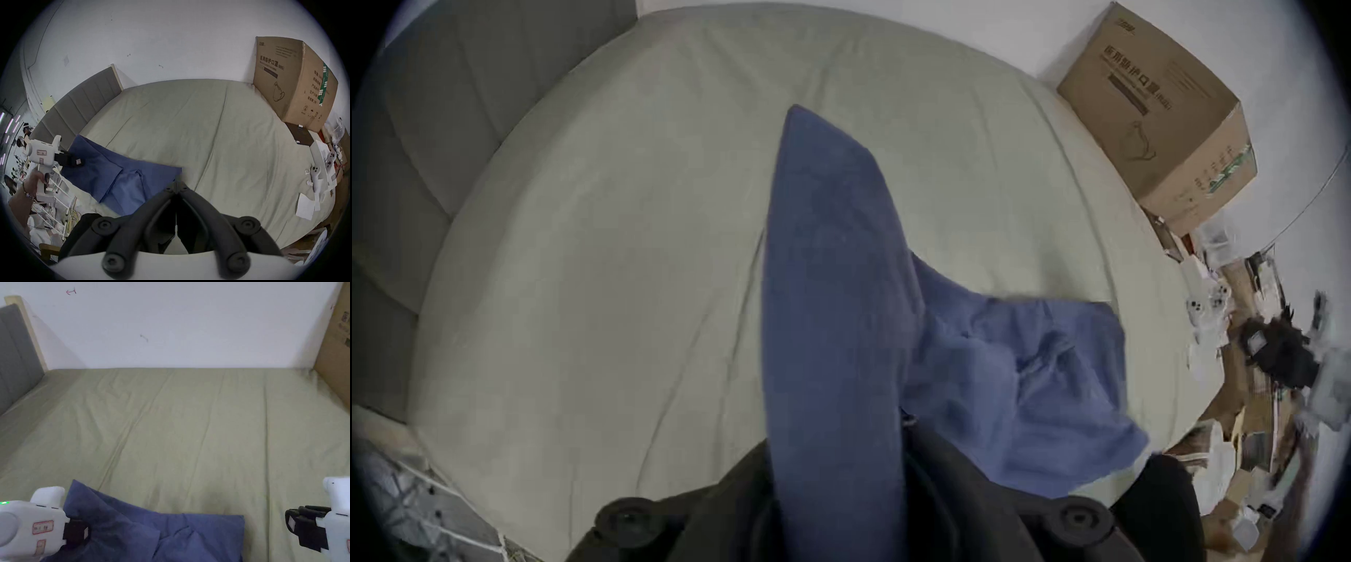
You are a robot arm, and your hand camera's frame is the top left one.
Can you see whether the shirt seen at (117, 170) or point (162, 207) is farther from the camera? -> the shirt seen at (117, 170)
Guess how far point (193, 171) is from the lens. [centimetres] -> 30.6 centimetres
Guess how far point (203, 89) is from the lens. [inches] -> 26.4 inches
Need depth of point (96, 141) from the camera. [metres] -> 0.496 metres
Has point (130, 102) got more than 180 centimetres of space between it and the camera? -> no
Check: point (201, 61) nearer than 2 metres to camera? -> yes
